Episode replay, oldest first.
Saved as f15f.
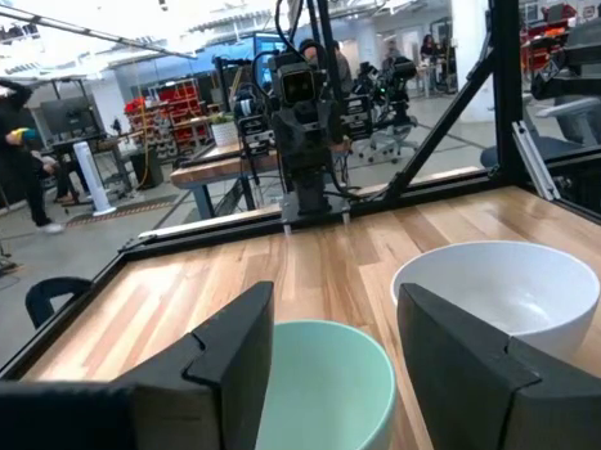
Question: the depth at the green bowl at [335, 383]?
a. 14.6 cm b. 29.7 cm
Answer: b.

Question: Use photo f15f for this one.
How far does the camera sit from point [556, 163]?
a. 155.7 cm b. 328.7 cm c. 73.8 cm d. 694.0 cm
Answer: c.

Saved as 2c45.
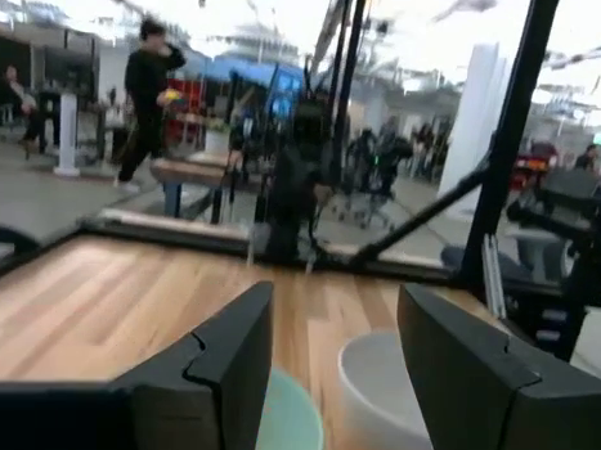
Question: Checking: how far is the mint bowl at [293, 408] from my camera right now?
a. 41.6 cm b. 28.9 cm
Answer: b.

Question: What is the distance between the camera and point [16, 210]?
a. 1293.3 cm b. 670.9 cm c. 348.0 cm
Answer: c.

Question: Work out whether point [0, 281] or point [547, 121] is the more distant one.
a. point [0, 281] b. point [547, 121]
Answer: b.

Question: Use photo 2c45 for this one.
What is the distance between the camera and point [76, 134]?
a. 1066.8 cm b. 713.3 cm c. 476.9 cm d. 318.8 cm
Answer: c.

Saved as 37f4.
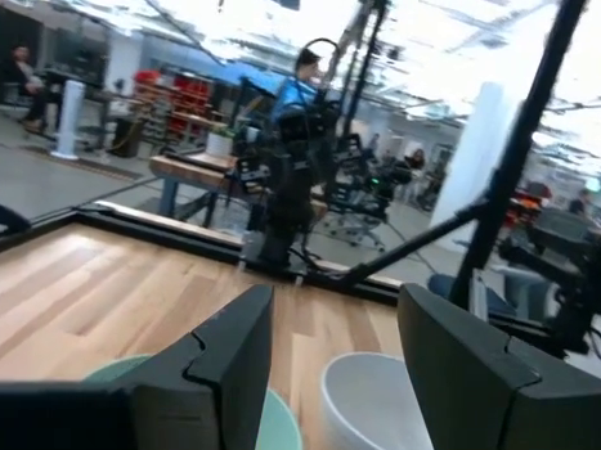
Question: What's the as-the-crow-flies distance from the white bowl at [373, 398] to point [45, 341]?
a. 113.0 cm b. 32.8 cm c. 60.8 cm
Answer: b.

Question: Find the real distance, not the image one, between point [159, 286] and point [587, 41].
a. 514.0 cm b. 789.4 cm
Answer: a.

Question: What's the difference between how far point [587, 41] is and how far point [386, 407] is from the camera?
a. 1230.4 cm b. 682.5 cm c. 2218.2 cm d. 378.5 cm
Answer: d.

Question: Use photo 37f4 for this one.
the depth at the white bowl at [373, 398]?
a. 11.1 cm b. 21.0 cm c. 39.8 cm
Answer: c.

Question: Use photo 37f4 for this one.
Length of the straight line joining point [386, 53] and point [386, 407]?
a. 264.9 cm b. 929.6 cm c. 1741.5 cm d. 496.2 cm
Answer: d.

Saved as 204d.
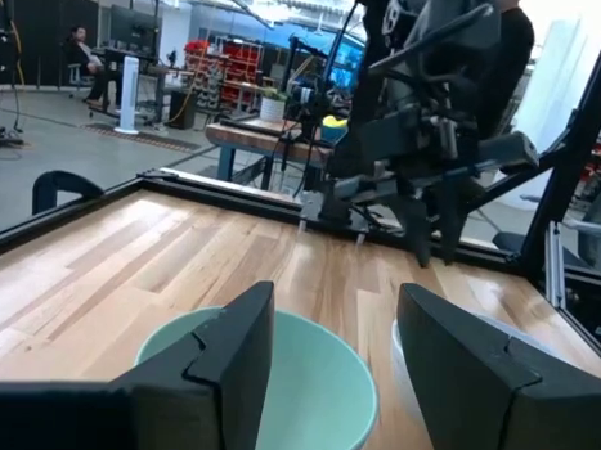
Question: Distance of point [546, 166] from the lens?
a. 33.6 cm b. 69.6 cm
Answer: b.

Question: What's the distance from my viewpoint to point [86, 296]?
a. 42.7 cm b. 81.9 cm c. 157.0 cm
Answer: a.

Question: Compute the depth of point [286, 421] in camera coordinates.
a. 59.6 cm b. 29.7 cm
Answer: b.

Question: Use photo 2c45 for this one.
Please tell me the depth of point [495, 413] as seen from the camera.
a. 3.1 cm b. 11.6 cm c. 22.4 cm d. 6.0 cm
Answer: d.

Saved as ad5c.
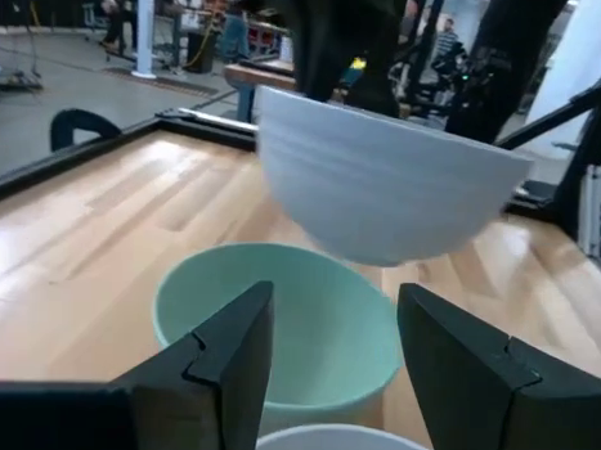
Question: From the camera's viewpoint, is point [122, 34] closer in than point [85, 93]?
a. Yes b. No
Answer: b.

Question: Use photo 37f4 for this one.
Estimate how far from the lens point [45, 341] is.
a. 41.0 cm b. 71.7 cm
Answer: a.

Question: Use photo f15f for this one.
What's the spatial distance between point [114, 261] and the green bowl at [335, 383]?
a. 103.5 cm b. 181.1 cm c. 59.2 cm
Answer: c.

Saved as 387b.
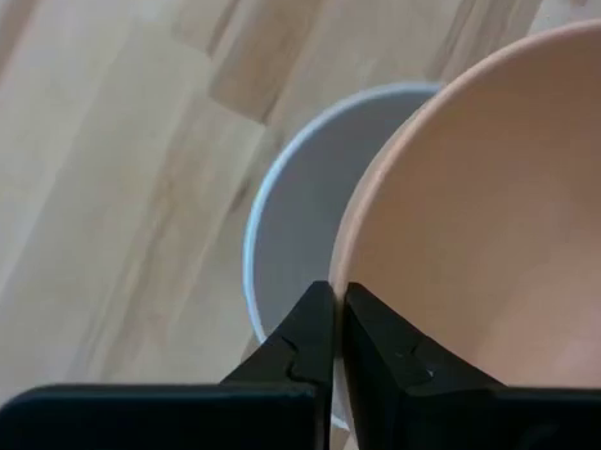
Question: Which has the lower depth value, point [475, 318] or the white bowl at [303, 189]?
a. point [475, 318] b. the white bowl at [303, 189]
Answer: a.

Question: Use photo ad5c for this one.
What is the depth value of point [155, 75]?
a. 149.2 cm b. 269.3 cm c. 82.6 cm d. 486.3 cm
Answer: d.

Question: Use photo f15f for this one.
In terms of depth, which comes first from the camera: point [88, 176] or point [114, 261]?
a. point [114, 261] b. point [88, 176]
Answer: a.

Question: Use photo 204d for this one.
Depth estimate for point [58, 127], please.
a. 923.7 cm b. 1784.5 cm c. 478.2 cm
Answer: c.

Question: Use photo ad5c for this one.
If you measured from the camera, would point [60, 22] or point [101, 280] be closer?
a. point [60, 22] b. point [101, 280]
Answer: b.

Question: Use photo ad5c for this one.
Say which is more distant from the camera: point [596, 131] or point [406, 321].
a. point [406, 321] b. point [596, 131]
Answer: b.

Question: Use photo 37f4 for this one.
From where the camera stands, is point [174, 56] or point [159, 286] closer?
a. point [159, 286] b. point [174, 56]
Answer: a.

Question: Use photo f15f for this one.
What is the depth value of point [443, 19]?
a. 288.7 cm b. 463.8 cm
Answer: b.

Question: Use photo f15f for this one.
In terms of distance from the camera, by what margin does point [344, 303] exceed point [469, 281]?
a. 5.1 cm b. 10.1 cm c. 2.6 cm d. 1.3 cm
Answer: b.

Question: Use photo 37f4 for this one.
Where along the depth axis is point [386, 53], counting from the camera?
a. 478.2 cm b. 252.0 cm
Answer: a.

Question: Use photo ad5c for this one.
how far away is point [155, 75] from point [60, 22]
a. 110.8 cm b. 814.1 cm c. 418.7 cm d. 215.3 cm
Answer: a.

